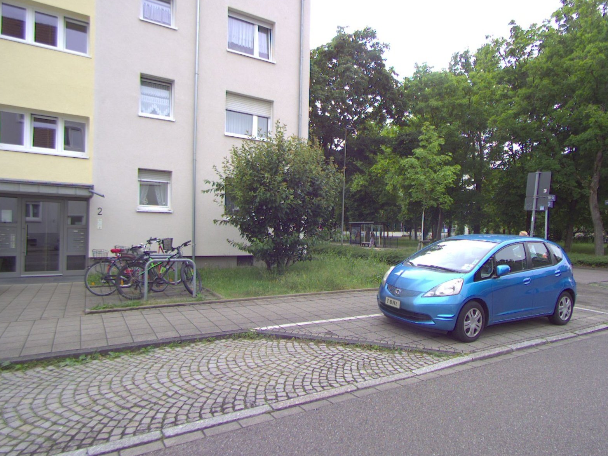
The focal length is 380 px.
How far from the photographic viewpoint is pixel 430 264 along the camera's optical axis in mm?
6270

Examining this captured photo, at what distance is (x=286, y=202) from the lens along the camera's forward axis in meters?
9.79

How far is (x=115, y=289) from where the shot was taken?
7626mm

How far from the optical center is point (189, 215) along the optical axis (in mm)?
12302

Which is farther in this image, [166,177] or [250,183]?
[166,177]

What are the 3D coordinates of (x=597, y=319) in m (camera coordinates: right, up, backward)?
(5.39, -1.61, -6.92)

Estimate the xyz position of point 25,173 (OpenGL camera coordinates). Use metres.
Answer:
(-7.32, 1.36, -10.17)

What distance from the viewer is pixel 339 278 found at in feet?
30.9

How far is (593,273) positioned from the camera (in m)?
14.8

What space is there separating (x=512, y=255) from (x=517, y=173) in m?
21.3

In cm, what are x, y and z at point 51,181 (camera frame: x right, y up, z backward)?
(-623, 111, -954)

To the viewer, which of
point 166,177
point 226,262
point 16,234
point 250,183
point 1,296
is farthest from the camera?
point 226,262

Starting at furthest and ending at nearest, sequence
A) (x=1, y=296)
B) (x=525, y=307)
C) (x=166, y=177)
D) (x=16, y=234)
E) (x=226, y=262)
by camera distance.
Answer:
(x=226, y=262), (x=166, y=177), (x=16, y=234), (x=1, y=296), (x=525, y=307)

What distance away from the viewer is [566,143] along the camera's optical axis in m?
24.2

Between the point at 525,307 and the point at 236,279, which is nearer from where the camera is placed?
the point at 525,307

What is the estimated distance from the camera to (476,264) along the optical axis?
5745mm

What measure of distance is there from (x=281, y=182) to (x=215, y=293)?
3563mm

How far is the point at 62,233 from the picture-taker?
427 inches

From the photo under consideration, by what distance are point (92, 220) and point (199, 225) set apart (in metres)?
3.01

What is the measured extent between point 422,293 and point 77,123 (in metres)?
12.3

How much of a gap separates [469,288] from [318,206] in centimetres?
544

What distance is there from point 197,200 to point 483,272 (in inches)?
360

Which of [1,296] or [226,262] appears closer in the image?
[1,296]
